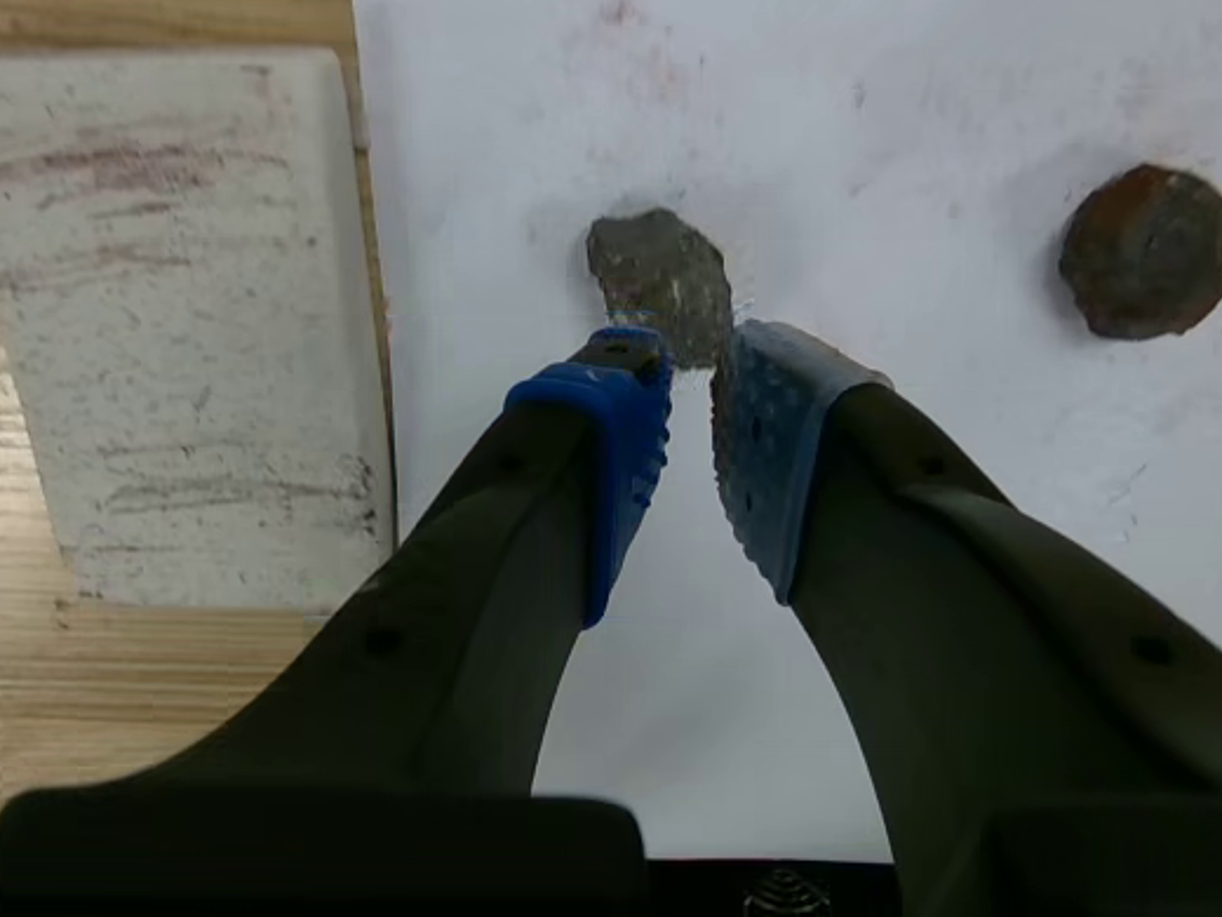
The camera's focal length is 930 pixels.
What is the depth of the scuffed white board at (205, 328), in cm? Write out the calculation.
Real span ≈ 6.1 cm
Endpoints: (9, 353), (370, 308)
Apparent span = √((370 − 9)² + (353 − 308)²) = 364 px
Depth = focal length × real span / apparent span = 930 × 6.1 / 364 = 15.6 cm
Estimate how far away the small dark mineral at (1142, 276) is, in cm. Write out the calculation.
Real span ≈ 2.8 cm
Endpoints: (1140, 340), (1148, 166)
Apparent span = √((1148 − 1140)² + (340 − 166)²) = 174 px
Depth = focal length × real span / apparent span = 930 × 2.8 / 174 = 15.0 cm
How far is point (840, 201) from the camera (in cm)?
15.2
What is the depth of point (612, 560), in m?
0.133
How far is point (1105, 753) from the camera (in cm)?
7.5
